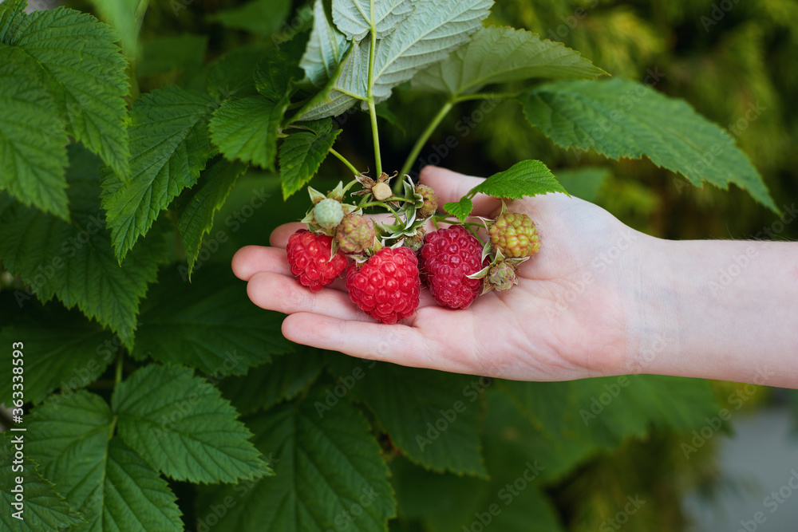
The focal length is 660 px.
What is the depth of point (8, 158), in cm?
15.8
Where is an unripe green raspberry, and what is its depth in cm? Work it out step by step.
Pixel: (515, 235)
Endpoints: (494, 223), (539, 249)
Size in pixels = sqrt((539 - 494)**2 + (249 - 223)**2) = 52 px
Physical size ~ 1.7 cm
Depth = focal length * physical size / size in pixels = 660 * 1.7 / 52 = 21.6 cm
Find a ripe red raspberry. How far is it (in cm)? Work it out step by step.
Pixel: (452, 266)
Endpoints: (447, 228), (456, 308)
Size in pixels = sqrt((456 - 447)**2 + (308 - 228)**2) = 81 px
Physical size ~ 2.6 cm
Depth = focal length * physical size / size in pixels = 660 * 2.6 / 81 = 21.2 cm
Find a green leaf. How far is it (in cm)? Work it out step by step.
Pixel: (641, 132)
Endpoints: (527, 93), (766, 187)
Size in pixels = sqrt((766 - 527)**2 + (187 - 93)**2) = 257 px
Physical size ~ 9.6 cm
Depth = focal length * physical size / size in pixels = 660 * 9.6 / 257 = 24.7 cm
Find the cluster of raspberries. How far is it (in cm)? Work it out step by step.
Pixel: (408, 266)
Endpoints: (294, 273), (538, 247)
Size in pixels = sqrt((538 - 294)**2 + (273 - 247)**2) = 245 px
Physical size ~ 7.8 cm
Depth = focal length * physical size / size in pixels = 660 * 7.8 / 245 = 21.0 cm
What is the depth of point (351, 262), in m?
0.22
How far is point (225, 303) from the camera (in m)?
0.23
